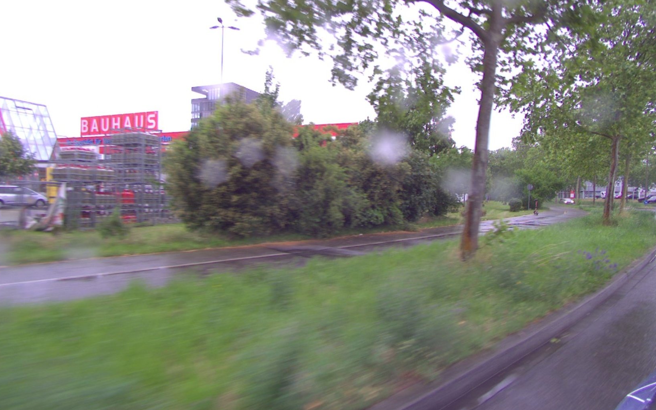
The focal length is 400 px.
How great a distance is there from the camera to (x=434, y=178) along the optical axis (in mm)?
19085

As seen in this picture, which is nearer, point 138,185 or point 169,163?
point 169,163

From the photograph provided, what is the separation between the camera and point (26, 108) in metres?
63.7

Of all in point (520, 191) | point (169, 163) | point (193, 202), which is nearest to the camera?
point (169, 163)

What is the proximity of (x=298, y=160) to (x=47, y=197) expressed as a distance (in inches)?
385

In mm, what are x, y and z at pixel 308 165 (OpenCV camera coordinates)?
(-662, -1327, 13769)

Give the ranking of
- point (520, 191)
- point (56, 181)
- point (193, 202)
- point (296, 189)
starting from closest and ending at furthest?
point (193, 202) < point (296, 189) < point (56, 181) < point (520, 191)

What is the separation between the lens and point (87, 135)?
62.0m

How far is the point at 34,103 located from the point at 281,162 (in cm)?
7270

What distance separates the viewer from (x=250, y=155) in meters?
10.8

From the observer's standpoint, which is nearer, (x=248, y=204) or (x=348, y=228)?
(x=248, y=204)

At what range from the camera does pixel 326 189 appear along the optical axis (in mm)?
13179

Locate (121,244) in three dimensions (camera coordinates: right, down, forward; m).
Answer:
(-5.12, 0.93, 9.80)

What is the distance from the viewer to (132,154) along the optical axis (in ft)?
60.3

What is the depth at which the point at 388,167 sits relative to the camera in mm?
15153

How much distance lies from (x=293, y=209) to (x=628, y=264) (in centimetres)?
883

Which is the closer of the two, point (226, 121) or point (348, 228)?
point (226, 121)

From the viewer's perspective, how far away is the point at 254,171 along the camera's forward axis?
36.1 feet

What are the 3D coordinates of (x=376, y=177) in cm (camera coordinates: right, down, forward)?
(183, -98, 1488)

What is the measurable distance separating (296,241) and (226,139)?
3492 millimetres

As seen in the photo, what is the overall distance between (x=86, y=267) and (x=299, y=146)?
10.0 m

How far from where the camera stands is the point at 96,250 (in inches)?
344

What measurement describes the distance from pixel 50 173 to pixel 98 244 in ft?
27.4
